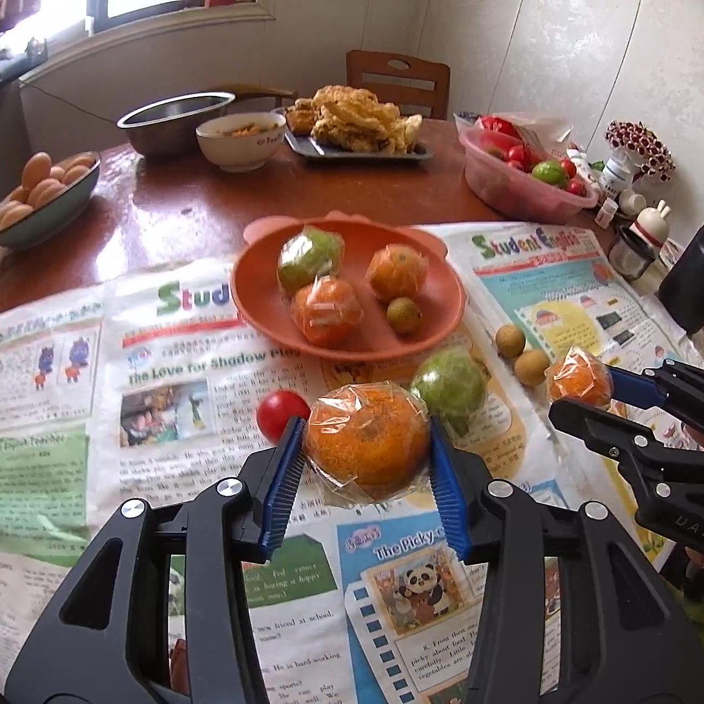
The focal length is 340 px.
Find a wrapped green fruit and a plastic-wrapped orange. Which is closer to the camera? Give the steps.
Wrapped green fruit: pixel (450, 385), depth: about 16.2 cm
Plastic-wrapped orange: pixel (367, 439), depth: about 9.7 cm
Depths: 9.7 < 16.2
Answer: plastic-wrapped orange
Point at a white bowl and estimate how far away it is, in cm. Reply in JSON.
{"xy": [242, 138], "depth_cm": 29.6}
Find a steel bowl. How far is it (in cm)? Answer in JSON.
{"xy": [174, 122], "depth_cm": 30.9}
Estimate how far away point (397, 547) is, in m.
0.14
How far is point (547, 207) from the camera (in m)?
0.33
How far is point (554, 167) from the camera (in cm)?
31.6
